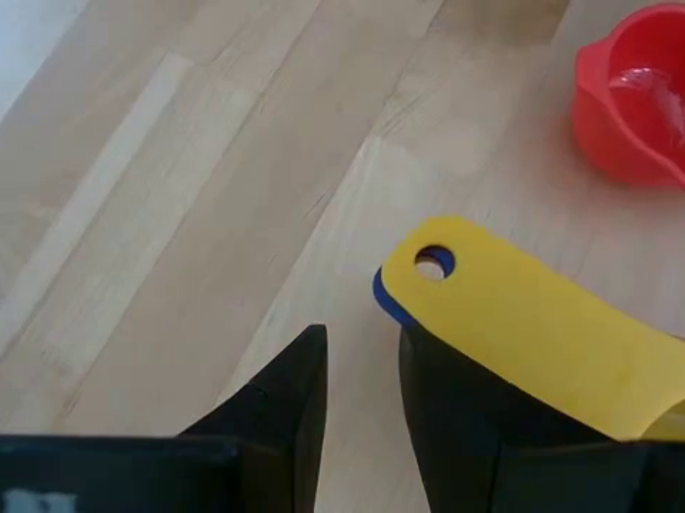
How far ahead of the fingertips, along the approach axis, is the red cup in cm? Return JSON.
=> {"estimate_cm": 8.5}
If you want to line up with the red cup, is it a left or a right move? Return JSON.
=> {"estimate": "right"}
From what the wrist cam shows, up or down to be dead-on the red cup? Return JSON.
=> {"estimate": "up"}
